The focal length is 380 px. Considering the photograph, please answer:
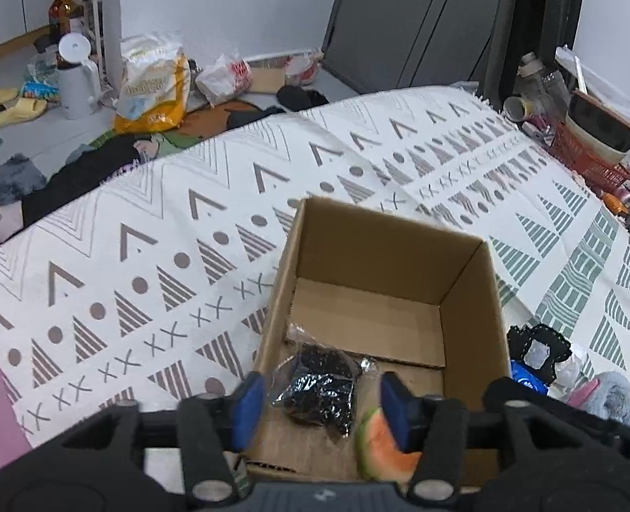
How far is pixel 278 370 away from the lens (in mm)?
264

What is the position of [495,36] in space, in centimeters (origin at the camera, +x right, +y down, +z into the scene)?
(38.0, -48.2, 65.0)

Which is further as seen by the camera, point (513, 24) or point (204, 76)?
point (204, 76)

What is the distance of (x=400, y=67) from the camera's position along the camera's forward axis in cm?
131.2

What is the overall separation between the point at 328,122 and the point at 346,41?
121.1 cm

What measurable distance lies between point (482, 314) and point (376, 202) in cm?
19.7

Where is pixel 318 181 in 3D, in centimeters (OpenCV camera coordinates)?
(0.4, -8.4, 42.6)

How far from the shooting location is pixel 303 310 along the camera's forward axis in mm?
322

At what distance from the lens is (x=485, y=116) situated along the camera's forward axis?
61.8 centimetres

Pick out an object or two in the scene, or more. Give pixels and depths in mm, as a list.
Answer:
- open brown cardboard box [471, 306]: 279 mm

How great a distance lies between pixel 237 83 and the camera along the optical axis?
1.223 meters

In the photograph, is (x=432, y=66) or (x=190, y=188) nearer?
(x=190, y=188)

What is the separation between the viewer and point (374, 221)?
0.290 meters

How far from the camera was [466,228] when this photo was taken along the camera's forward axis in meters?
0.431

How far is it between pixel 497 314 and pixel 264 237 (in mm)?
223

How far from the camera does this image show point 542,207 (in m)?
0.489

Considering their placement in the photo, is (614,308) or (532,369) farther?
(614,308)

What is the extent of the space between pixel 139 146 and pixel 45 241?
0.830 metres
